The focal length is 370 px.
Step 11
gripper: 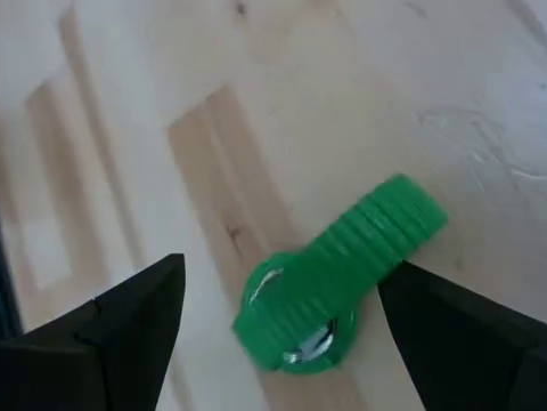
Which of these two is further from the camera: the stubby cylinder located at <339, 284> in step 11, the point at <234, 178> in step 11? The point at <234, 178> in step 11 is the more distant one.
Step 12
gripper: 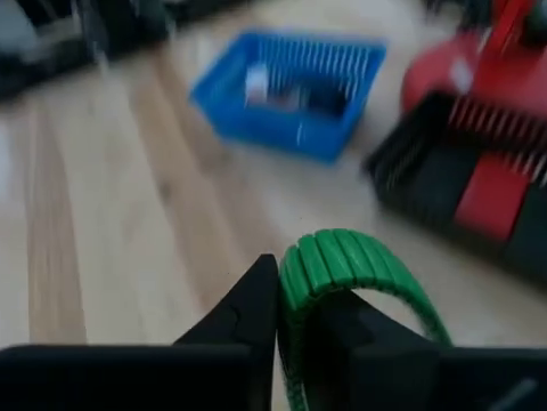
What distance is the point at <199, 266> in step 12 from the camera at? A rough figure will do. 29 centimeters or so.
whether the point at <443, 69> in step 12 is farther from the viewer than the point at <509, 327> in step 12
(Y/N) Y.
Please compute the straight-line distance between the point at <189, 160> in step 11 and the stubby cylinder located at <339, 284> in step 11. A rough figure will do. Best guess: 9 centimeters.
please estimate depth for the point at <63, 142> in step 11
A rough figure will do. That's 20 centimeters.
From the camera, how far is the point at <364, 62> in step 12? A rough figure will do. It's 35 centimeters away.
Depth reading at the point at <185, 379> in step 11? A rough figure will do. 16 centimeters, roughly.
